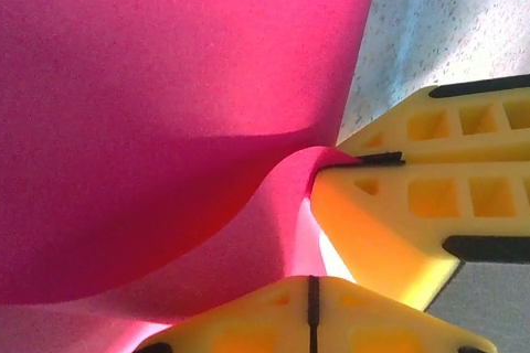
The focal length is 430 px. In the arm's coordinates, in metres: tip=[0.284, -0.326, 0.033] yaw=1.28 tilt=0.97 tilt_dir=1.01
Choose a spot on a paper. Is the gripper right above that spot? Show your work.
Paper: at (154, 42)
Going straight down, the gripper lands at: (271, 270)
Gap right in the picture ≈ -0.008 m
Gap up in the picture ≈ 0.058 m
Picture right, in the arm's axes = (cos(yaw), sin(yaw)) = (cos(1.28), sin(1.28)) = (0.287, 0.958)
Picture up, in the arm's axes = (-sin(yaw), cos(yaw)) = (-0.958, 0.287)
Move = gap right × picture right + gap up × picture up = -0.008 × (0.287, 0.958) + 0.058 × (-0.958, 0.287) = (-0.058, 0.009) m
Goal = tip + move = (0.284, -0.326) + (-0.058, 0.009) = (0.226, -0.317) m
Length of the move = √((-0.058)² + 0.009²) = 0.059 m
Lined up (within 0.02 m)? 0.059 ≥ 0.02, so no
